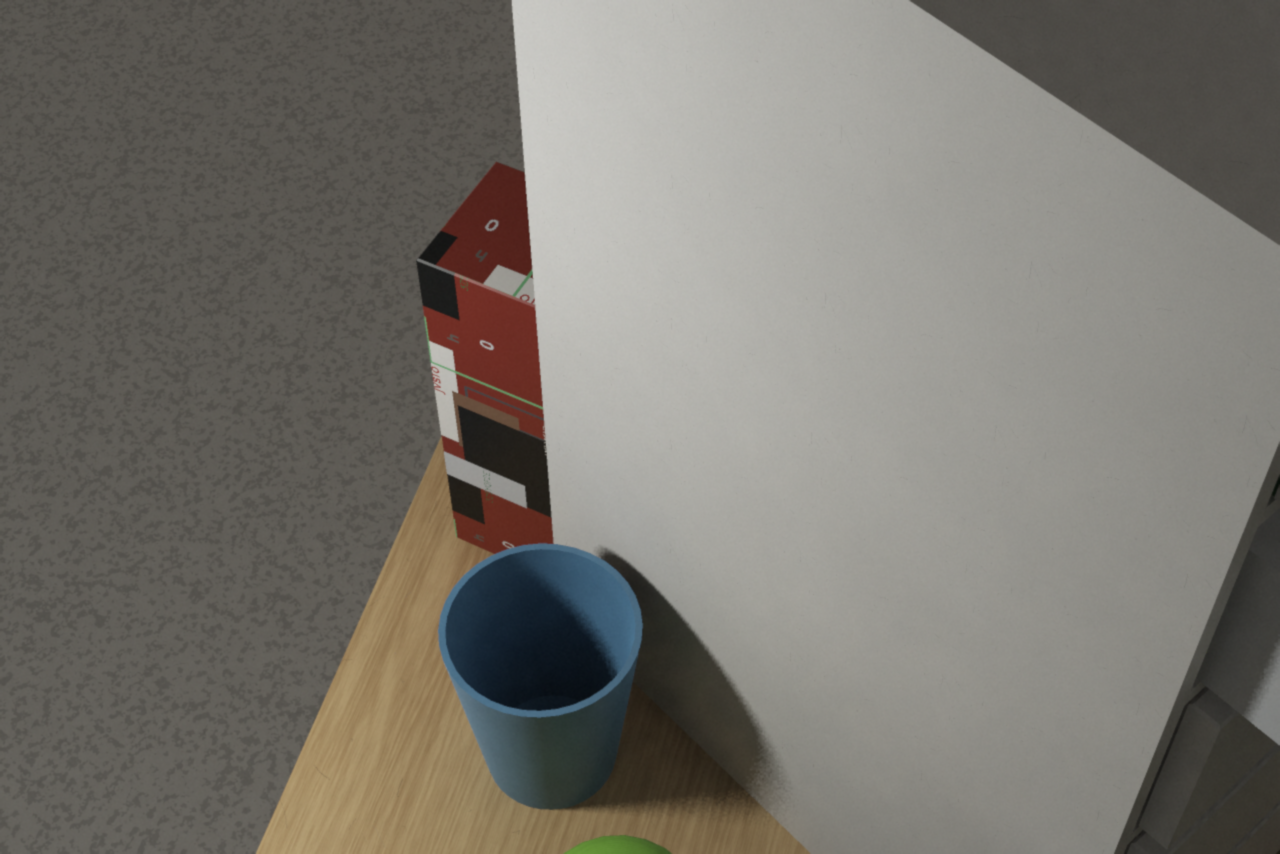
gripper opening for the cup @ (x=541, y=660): 8 centimeters.
